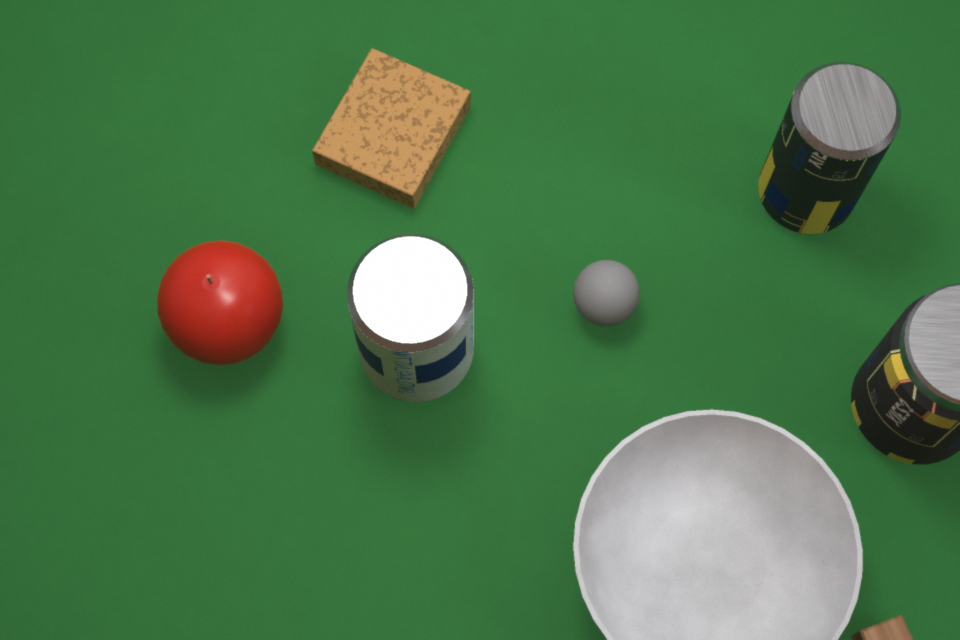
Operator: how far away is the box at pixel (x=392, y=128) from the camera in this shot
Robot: 1015 millimetres
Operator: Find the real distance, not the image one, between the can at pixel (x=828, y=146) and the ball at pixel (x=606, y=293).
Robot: 163 millimetres
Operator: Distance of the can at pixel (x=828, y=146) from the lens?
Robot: 902 millimetres
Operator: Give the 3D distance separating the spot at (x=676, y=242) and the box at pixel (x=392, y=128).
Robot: 204 millimetres
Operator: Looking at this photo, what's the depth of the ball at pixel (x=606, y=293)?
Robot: 956 millimetres
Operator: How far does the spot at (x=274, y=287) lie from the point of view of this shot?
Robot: 946 millimetres
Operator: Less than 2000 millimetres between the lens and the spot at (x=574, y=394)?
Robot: Yes
